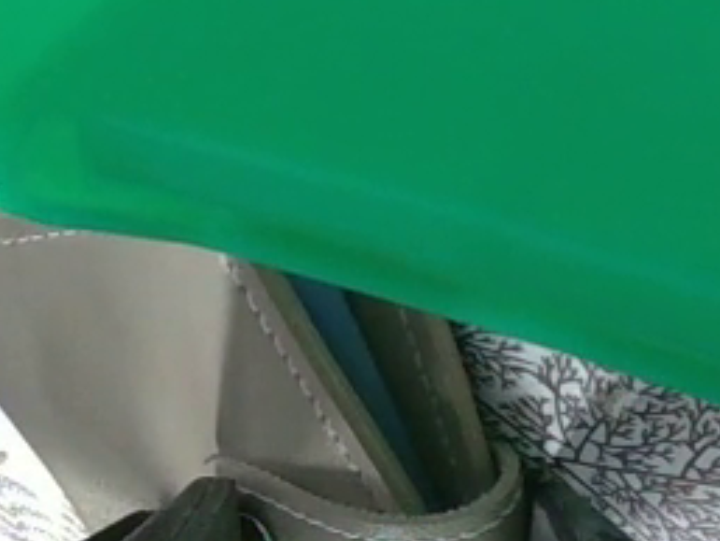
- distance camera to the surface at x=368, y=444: 13 cm
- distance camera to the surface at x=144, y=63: 8 cm
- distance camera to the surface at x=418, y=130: 7 cm
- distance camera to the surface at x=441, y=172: 7 cm
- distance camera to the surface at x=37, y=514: 23 cm
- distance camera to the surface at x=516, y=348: 13 cm
